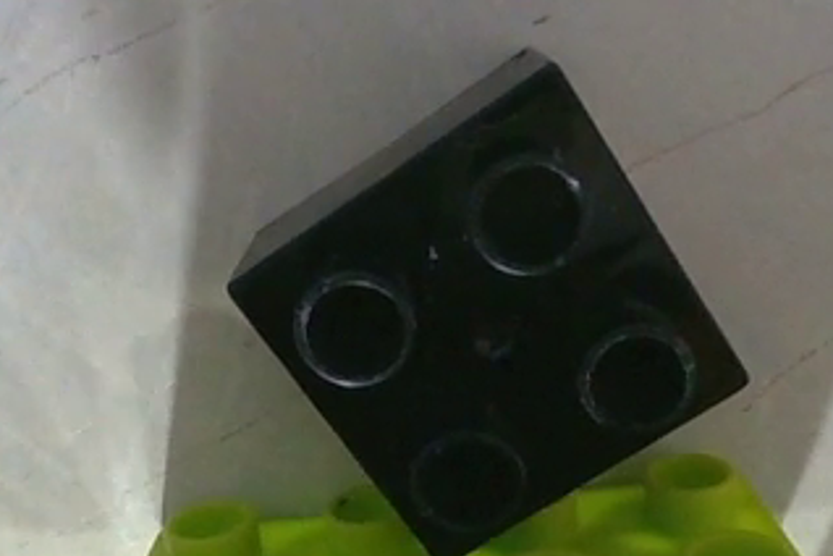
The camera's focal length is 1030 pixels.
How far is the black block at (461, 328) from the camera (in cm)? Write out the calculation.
Real span ≈ 3.1 cm
Endpoints: (324, 416), (644, 212)
Span in pixels = √((644 - 324)² + (416 - 212)²) = 379 px
Distance from the camera = focal length × real span / span in pixels = 1030 × 3.1 / 379 = 8.4 cm
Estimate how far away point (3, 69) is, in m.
0.095
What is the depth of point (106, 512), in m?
0.111
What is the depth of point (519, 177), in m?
0.079
